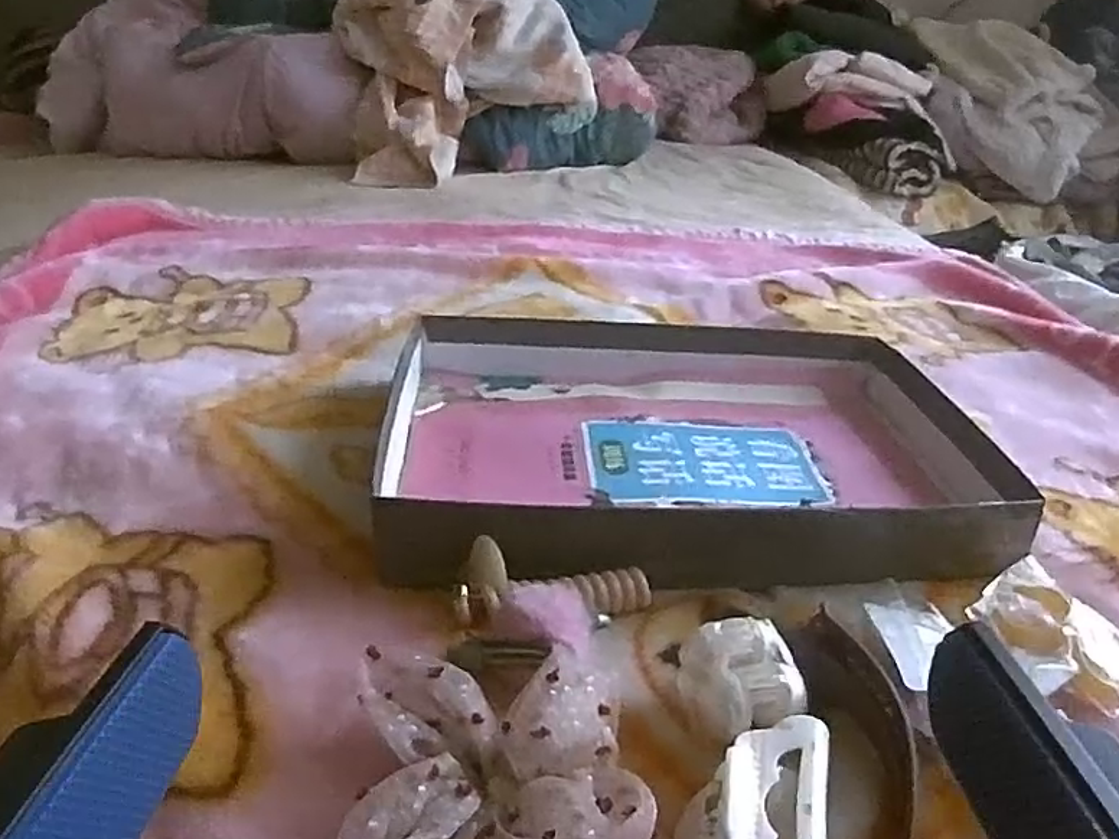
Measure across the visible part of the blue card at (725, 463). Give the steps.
True size ≈ 12.3 cm
Edges: (588, 462), (815, 464)
Apparent size = √((815 − 588)² + (464 − 462)²) = 227 px
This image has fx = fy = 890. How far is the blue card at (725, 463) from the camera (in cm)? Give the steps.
Distance = focal length × true size ÷ apparent size = 890 × 12.3 ÷ 227 = 48.2 cm
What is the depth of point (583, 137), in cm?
138.7
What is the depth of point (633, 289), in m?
0.77
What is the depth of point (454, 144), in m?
1.32
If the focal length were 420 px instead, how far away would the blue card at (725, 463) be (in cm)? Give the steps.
Distance = focal length × true size ÷ apparent size = 420 × 12.3 ÷ 227 = 22.8 cm
